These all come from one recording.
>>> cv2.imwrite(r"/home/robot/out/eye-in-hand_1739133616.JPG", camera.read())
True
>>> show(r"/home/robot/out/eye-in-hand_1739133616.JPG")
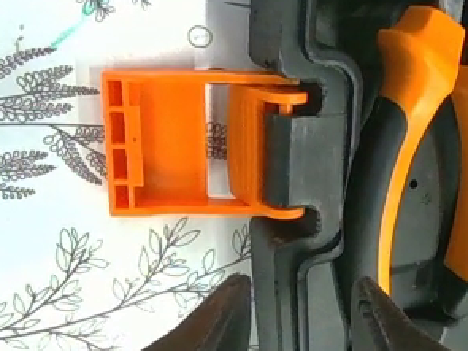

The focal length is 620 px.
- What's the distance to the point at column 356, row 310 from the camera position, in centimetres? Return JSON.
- {"value_cm": 12.5}
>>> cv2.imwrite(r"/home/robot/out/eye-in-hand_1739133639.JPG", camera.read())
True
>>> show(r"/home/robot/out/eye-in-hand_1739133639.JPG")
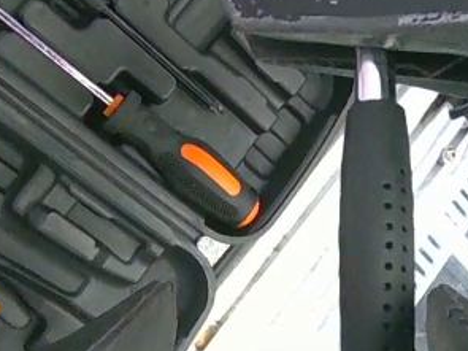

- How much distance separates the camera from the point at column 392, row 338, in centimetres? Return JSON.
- {"value_cm": 12.4}
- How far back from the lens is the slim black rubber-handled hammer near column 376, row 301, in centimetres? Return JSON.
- {"value_cm": 12.6}
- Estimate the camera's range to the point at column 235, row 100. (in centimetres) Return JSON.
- {"value_cm": 35.1}
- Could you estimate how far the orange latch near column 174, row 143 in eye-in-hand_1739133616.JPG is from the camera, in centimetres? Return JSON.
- {"value_cm": 16.2}
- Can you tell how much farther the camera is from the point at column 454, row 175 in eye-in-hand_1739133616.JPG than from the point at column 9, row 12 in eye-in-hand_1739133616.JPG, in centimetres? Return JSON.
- {"value_cm": 3.3}
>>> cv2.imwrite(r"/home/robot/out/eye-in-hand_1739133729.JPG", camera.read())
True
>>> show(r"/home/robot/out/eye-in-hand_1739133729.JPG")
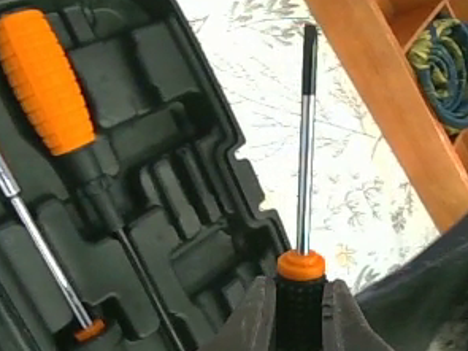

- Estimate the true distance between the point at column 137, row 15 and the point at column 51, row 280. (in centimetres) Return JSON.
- {"value_cm": 14.2}
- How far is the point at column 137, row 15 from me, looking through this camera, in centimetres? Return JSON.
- {"value_cm": 33.1}
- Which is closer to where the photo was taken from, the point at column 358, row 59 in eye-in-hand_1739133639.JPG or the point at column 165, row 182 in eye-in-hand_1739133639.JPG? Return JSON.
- {"value": "point at column 358, row 59 in eye-in-hand_1739133639.JPG"}
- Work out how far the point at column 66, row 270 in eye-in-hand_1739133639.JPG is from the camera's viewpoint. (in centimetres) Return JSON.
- {"value_cm": 33.3}
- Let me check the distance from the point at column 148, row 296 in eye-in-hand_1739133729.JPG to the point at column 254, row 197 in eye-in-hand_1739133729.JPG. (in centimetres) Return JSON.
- {"value_cm": 7.9}
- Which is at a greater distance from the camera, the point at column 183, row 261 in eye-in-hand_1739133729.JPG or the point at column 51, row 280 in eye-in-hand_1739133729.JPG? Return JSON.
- {"value": "point at column 183, row 261 in eye-in-hand_1739133729.JPG"}
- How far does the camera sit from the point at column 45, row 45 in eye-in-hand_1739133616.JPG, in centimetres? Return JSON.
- {"value_cm": 15.3}
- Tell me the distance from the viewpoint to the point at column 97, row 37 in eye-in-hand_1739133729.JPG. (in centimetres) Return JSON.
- {"value_cm": 31.8}
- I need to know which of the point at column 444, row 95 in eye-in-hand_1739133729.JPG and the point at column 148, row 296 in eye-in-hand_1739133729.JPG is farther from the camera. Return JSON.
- {"value": "point at column 444, row 95 in eye-in-hand_1739133729.JPG"}
